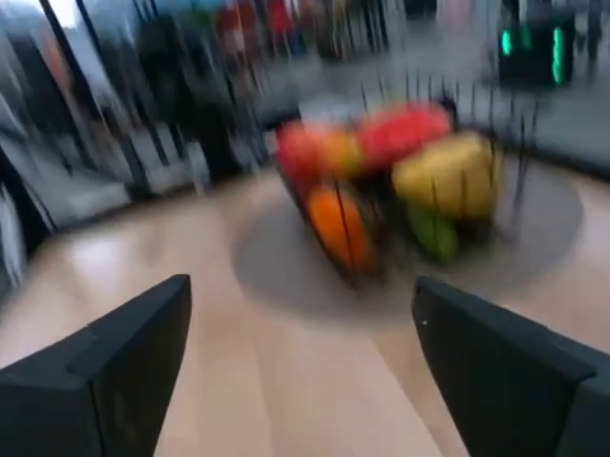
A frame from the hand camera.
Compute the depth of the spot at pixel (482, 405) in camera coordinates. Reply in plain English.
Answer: Relative to the camera, the spot at pixel (482, 405) sits at a depth of 82 mm.
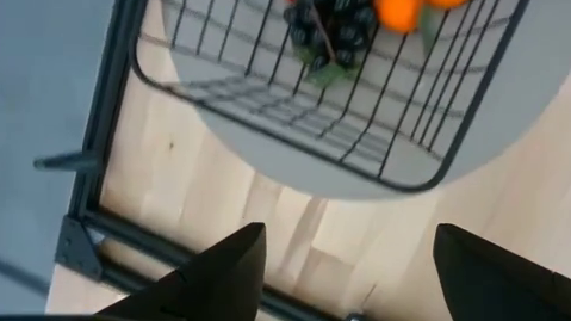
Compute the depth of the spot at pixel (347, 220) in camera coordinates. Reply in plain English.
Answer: Relative to the camera, the spot at pixel (347, 220) sits at a depth of 366 mm.
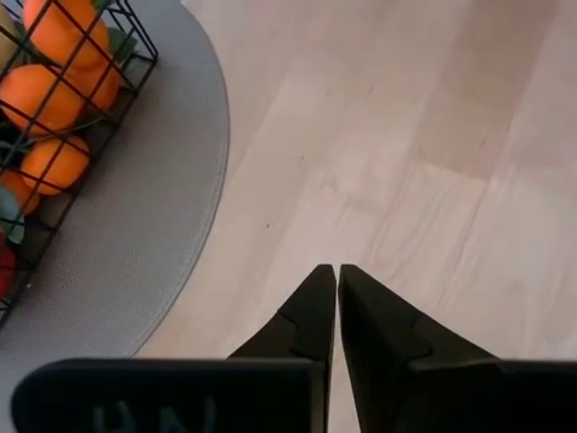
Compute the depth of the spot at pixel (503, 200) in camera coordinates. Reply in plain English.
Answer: Relative to the camera, the spot at pixel (503, 200) sits at a depth of 204 mm.
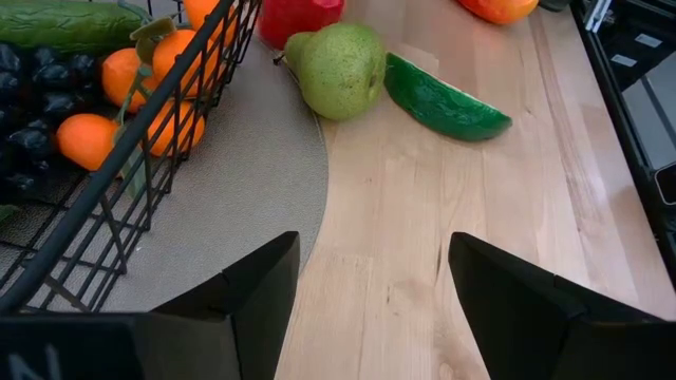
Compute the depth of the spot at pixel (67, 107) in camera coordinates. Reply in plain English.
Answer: Relative to the camera, the spot at pixel (67, 107) sits at a depth of 205 mm.
